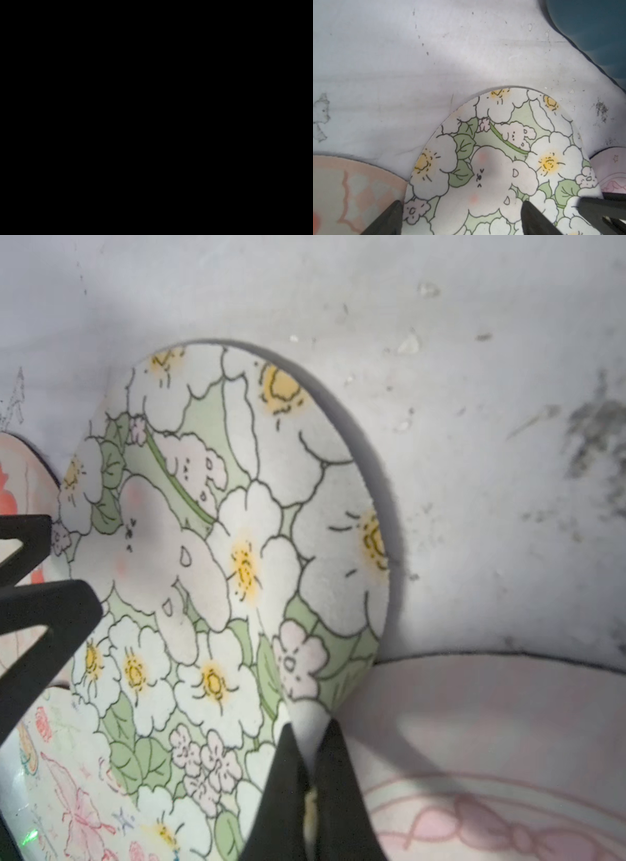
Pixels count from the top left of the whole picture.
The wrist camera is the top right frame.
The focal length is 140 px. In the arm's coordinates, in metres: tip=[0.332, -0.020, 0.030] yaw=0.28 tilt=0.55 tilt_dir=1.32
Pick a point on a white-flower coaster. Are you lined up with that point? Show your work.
White-flower coaster: pixel (495, 167)
Spot straight below the gripper: (460, 201)
Offset right in the image ≈ 0.029 m
Offset up in the image ≈ 0.022 m
Image right, in the arm's axes = (cos(yaw), sin(yaw)) = (cos(0.28), sin(0.28)) = (0.961, 0.276)
Image up, in the arm's axes = (-sin(yaw), cos(yaw)) = (-0.276, 0.961)
Move = offset right × image right + offset up × image up = 0.029 × (0.961, 0.276) + 0.022 × (-0.276, 0.961) = (0.022, 0.029) m
Target = tip + move = (0.332, -0.020) + (0.022, 0.029) = (0.354, 0.009) m
Length of the move = √(0.022² + 0.029²) = 0.036 m
Lined up (within 0.02 m)? 0.036 ≥ 0.02, so no
